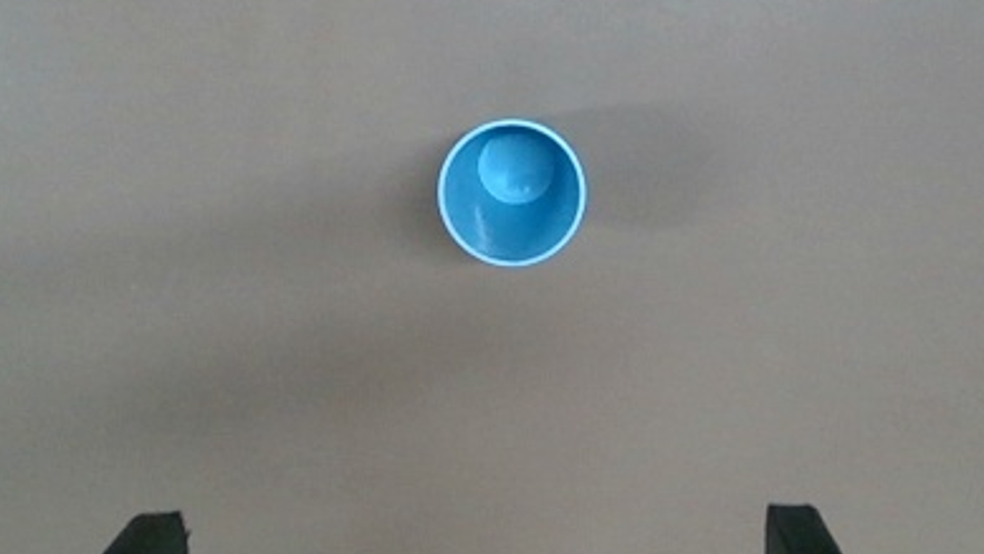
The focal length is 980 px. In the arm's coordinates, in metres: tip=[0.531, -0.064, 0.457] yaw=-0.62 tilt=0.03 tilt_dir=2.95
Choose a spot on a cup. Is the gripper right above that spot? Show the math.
Cup: pixel (512, 190)
Where the gripper would land: (537, 172)
Gap right in the image ~ -0.016 m
Gap up in the image ~ -0.012 m
Image right, in the arm's axes = (cos(yaw), sin(yaw)) = (cos(-0.62), sin(-0.62)) = (0.814, -0.581)
Image up, in the arm's axes = (-sin(yaw), cos(yaw)) = (0.581, 0.814)
Move = gap right * image right + gap up * image up = -0.016 * (0.814, -0.581) + (-0.012) * (0.581, 0.814) = (-0.020, 0.000) m
New position = tip + move = (0.531, -0.064) + (-0.020, 0.000) = (0.511, -0.064) m
Length of the move = sqrt((-0.020)**2 + 0.000**2) = 0.02000 m
Lined up (within 0.02 m)? 0.02000 >= 0.02, so no
